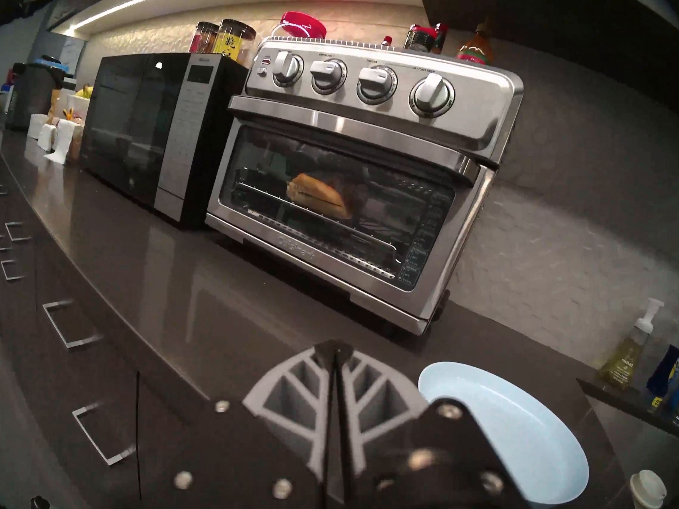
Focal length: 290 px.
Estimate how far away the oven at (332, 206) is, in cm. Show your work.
True size ≈ 24.0 cm
Opposite edges: (300, 267), (391, 98)
Apparent size = √((391 - 300)² + (267 - 98)²) = 192 px
Depth = focal length × true size / apparent size = 290 × 24.0 / 192 = 36.2 cm
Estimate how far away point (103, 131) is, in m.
0.588
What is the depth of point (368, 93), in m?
0.330
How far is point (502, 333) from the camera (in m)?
0.566
